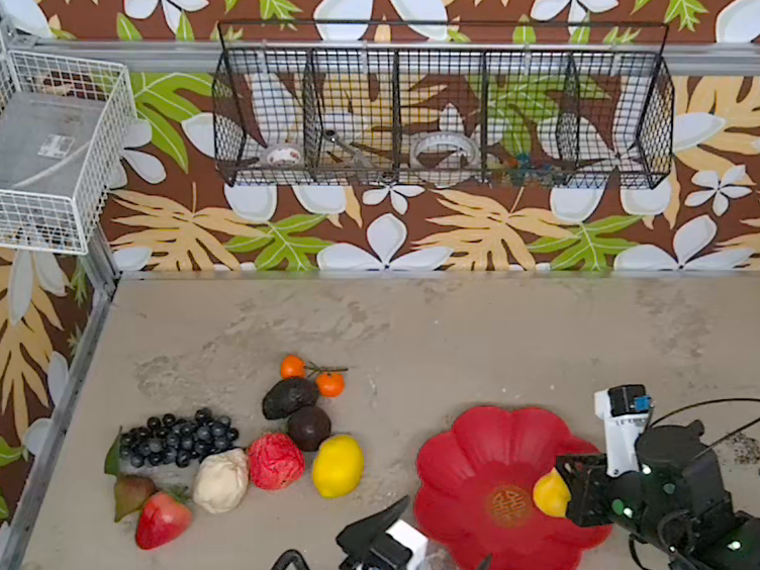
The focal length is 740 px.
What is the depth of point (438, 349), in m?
1.138
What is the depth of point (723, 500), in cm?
64.8
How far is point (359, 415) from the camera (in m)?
1.053
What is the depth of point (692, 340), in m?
1.148
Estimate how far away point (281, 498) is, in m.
0.964
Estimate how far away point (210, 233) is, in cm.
119.8
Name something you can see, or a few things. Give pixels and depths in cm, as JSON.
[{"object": "red green fig", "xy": [131, 490], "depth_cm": 93.4}, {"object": "black grape bunch", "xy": [165, 440], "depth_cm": 97.4}, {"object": "red strawberry", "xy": [164, 517], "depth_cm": 91.3}, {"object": "dark avocado", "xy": [281, 397], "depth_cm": 101.2}, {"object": "orange tangerine pair", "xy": [330, 381], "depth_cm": 105.8}, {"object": "black wire basket", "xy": [592, 100], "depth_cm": 98.1}]
